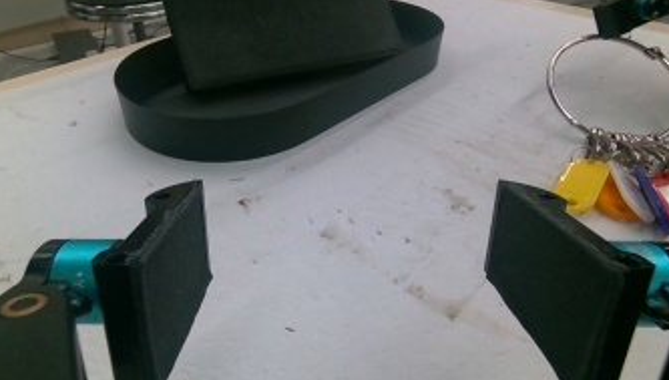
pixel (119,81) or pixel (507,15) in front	pixel (119,81)
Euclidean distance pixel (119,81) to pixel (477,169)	24.3 cm
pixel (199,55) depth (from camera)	32.0 cm
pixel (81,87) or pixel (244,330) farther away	pixel (81,87)
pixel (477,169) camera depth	26.8 cm
